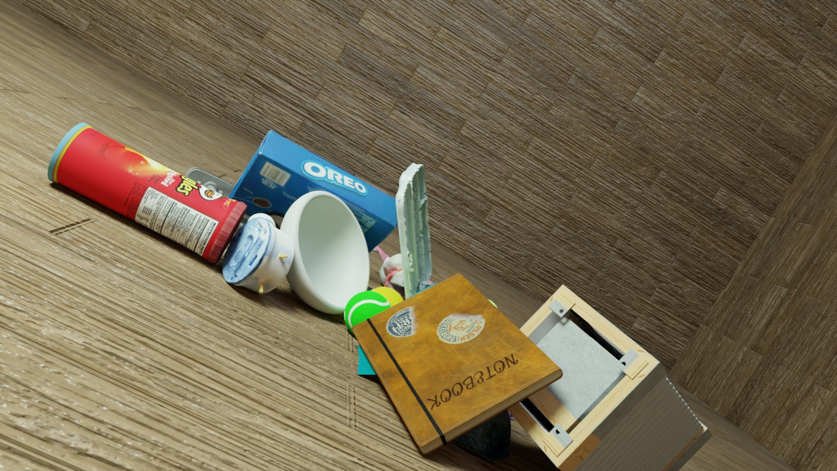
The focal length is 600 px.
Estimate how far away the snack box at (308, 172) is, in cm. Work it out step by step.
Edges: (247, 164), (384, 239)
Actual size ~ 25.2 cm
Apparent size = sqrt((384 - 247)**2 + (239 - 164)**2) = 156 px
Distance from the camera = focal length * actual size / apparent size = 600 * 25.2 / 156 = 96.9 cm
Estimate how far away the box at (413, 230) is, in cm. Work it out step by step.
Edges: (408, 166), (417, 292)
Actual size ~ 19.9 cm
Apparent size = sqrt((417 - 408)**2 + (292 - 166)**2) = 126 px
Distance from the camera = focal length * actual size / apparent size = 600 * 19.9 / 126 = 94.8 cm
